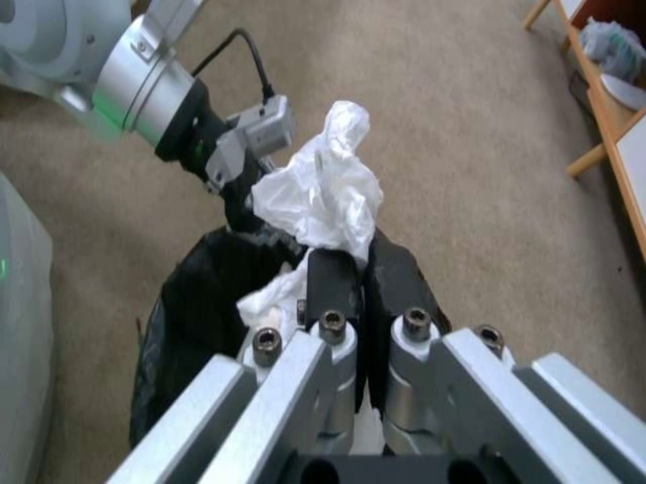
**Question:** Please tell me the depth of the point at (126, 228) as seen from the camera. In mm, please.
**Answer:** Looks like 567 mm.

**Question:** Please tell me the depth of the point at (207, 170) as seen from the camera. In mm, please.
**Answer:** Looks like 314 mm.

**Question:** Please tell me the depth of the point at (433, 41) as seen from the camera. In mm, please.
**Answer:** Looks like 1184 mm.

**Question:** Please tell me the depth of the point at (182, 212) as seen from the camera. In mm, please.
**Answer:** Looks like 609 mm.

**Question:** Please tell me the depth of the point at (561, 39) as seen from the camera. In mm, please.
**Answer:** Looks like 1556 mm.

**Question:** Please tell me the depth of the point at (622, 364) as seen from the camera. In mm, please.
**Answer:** Looks like 756 mm.

